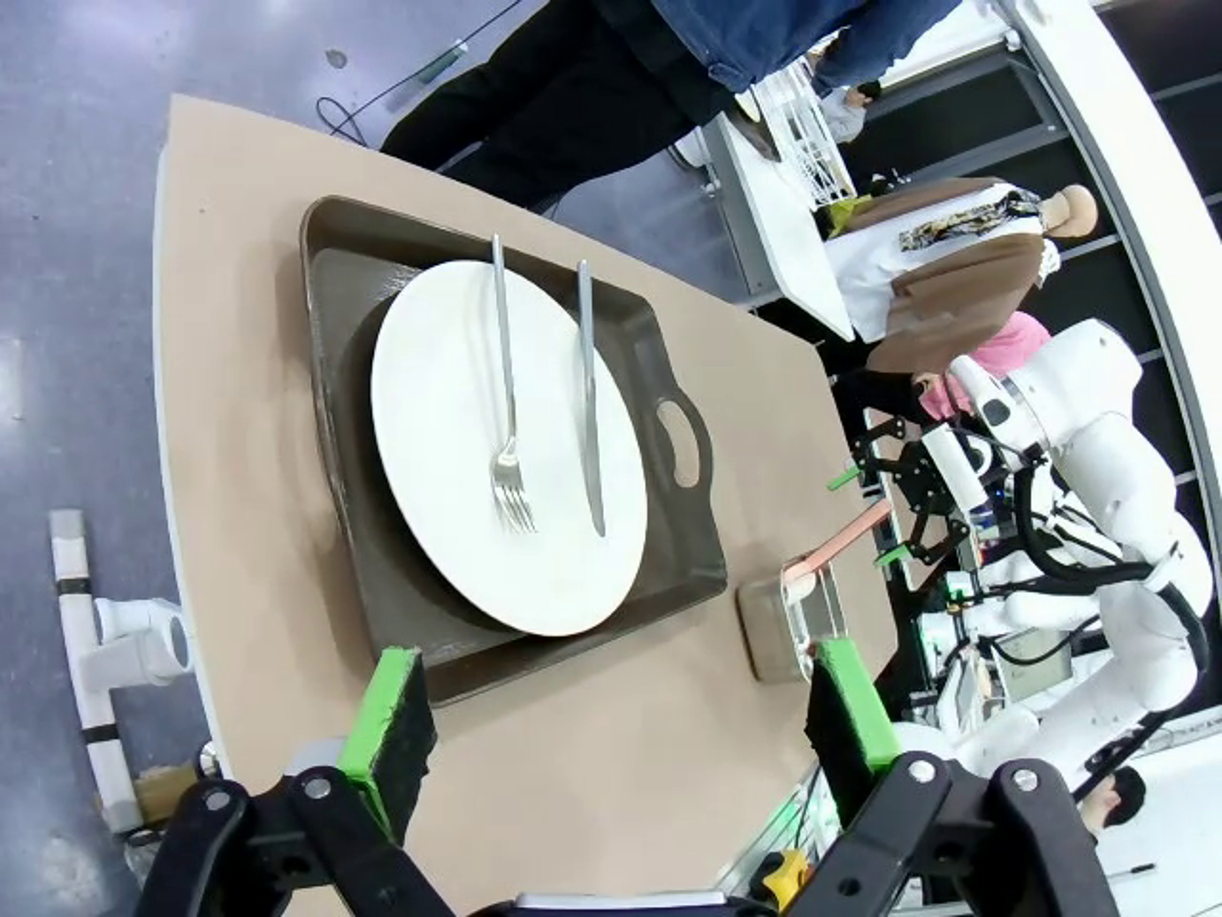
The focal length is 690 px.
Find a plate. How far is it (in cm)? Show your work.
Pixel: (447, 440)
Edge pixels: (436, 268), (581, 630)
Size in the image = √((581 - 436)² + (630 - 268)²) = 390 px
Actual size ≈ 24.7 cm
Depth = focal length × actual size / size in the image = 690 × 24.7 / 390 = 43.7 cm
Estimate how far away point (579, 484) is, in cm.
49.9
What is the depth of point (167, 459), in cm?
27.0
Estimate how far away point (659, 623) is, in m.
0.559
